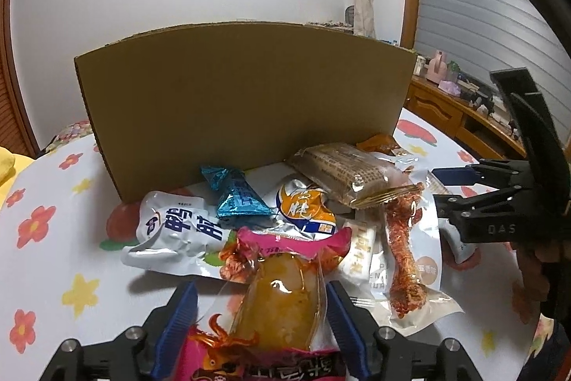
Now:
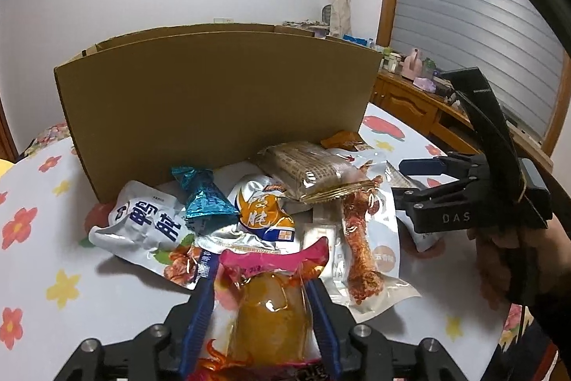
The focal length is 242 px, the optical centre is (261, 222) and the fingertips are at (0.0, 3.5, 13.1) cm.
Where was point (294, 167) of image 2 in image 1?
[339, 169]
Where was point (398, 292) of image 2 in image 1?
[441, 307]
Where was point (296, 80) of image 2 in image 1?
[335, 78]
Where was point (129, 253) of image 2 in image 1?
[171, 265]
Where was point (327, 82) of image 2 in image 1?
[365, 82]
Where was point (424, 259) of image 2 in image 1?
[461, 270]
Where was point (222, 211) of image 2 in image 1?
[257, 212]
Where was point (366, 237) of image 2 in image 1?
[409, 247]
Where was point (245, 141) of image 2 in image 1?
[279, 142]
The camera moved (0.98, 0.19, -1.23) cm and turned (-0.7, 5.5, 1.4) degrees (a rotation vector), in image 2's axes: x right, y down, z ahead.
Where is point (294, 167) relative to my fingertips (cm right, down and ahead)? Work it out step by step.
Match in image 1: (339, 169)
Lens distortion: too large to triangulate
Depth by eye ≈ 17.5 cm
Right of the camera = (x − centre x) × depth / focal length = (294 − 261) × 17.5 / 242 = 2.4 cm
Down from the camera = (y − centre y) × depth / focal length = (167 − 222) × 17.5 / 242 = -4.0 cm
From the fingertips = (right, down, depth) − fingertips = (2.4, -4.0, 17.5) − (0.0, 3.5, 13.1) = (2.4, -7.5, 4.4) cm
Between the fingers? no
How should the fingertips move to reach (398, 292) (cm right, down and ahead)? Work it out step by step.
Match in image 1: (441, 307)
Lens distortion: too large to triangulate
Depth by eye ≈ 12.2 cm
Right of the camera ≈ 8.1 cm
Down from the camera ≈ 4.2 cm
From the fingertips = (right, down, depth) − fingertips = (8.1, 4.2, 12.2) − (0.0, 3.5, 13.1) = (8.1, 0.7, -0.9) cm
Between the fingers? no
